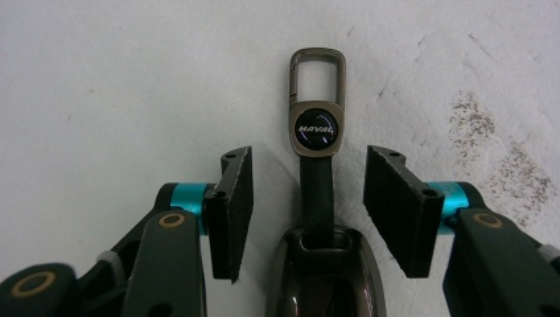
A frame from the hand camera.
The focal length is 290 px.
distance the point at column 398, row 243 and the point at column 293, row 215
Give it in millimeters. 44
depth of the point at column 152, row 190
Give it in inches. 4.5
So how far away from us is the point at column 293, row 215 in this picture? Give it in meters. 0.112
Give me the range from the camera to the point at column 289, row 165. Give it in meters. 0.113
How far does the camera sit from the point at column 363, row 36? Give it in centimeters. 11.6
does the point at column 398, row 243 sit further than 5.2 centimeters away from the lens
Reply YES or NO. YES
